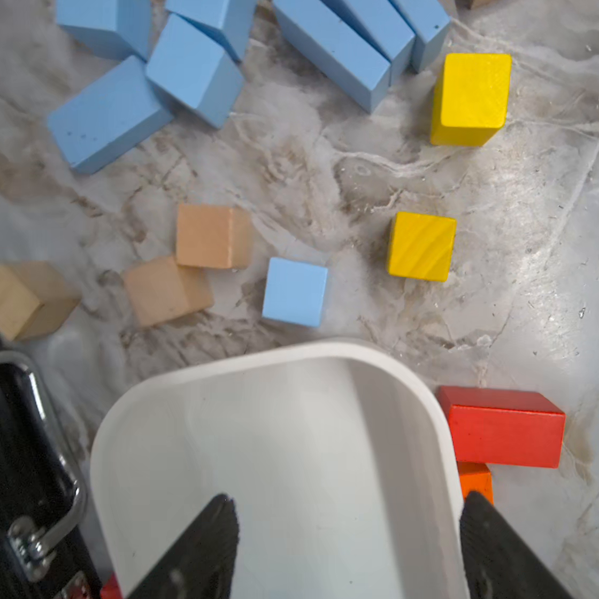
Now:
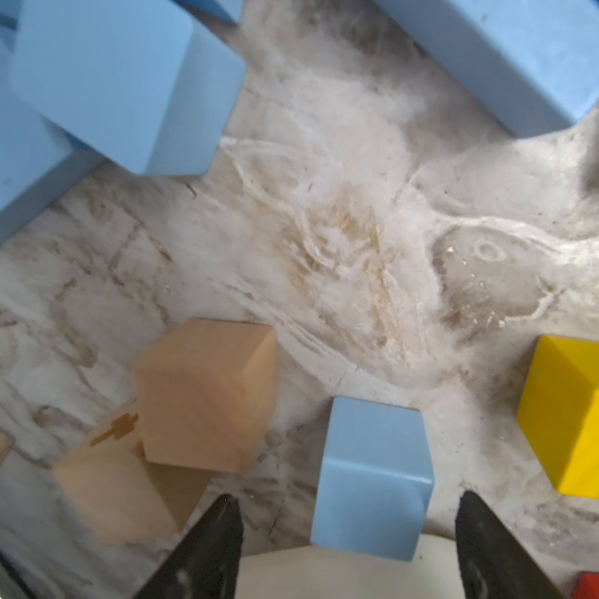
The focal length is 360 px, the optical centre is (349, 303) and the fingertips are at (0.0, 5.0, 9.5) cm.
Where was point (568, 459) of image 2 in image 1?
[391, 250]
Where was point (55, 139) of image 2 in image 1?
[152, 103]
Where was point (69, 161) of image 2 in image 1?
[156, 114]
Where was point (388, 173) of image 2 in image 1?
[310, 130]
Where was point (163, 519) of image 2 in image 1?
[182, 304]
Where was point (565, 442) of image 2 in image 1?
[393, 248]
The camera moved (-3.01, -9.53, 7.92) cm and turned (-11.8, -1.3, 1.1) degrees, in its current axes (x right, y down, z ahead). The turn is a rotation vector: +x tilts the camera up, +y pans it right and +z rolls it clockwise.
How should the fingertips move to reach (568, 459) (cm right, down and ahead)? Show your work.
In image 1: (391, 250)
Lens distortion: small
Without the rotation = (391, 250) rotated by (11.8, 1.3, -1.1) degrees = (400, 169)
Parallax in y = 169 - 459 = -290 px
Pixels from centre = 169 - 303 = -134 px
Depth = (focal length · move down - pixels from centre · move ahead) / parallax = (360 · (-9.53) - (-134) · 7.92) / (-290) = (-3430.8 - (-1061.28)) / (-290) = -2369.52 / (-290) = 8.2 cm
Right of the camera ≈ 5.0 cm
Down from the camera ≈ 3.3 cm
Offset = (right, down, depth) - fingertips = (5.0, 3.3, 8.2) - (0.0, 5.0, 9.5) = (5.0, -1.7, -1.3) cm
Between the fingers? no
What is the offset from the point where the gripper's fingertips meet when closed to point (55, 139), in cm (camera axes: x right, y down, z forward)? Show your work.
In image 1: (152, 103)
Lens distortion: small, but non-square pixels can throw off triangulation
Estimated depth ≈ 8.9 cm
Right of the camera ≈ -7.2 cm
Down from the camera ≈ -3.8 cm
Offset = (right, down, depth) - fingertips = (-7.2, -3.8, 8.9) - (0.0, 5.0, 9.5) = (-7.2, -8.8, -0.6) cm
Between the fingers? no
